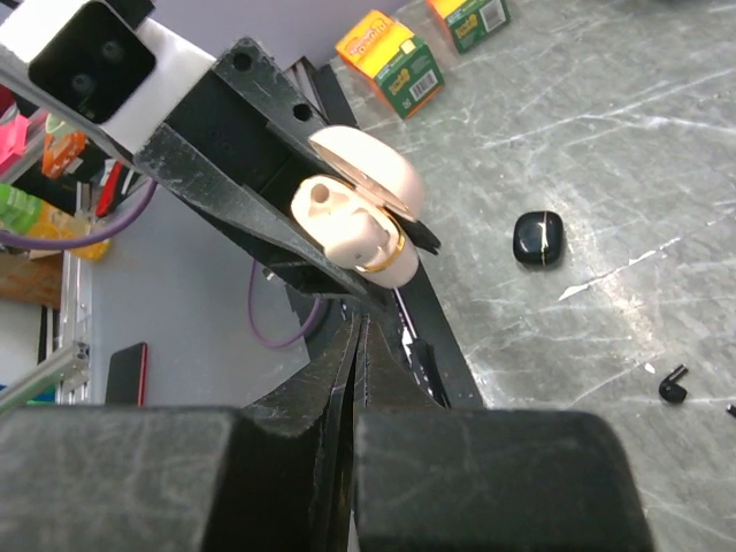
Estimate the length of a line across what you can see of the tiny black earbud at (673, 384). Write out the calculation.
Real size ~ 2.5 cm
Edge pixels: (672, 402), (674, 369)
Apparent size = sqrt((674 - 672)**2 + (402 - 369)**2) = 33 px
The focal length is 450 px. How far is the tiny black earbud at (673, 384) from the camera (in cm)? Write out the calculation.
Depth = focal length * real size / apparent size = 450 * 2.5 / 33 = 34.1 cm
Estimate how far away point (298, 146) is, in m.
0.191
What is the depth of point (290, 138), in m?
0.191
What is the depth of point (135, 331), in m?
0.677
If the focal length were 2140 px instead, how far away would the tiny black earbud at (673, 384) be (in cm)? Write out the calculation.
Depth = focal length * real size / apparent size = 2140 * 2.5 / 33 = 162.1 cm
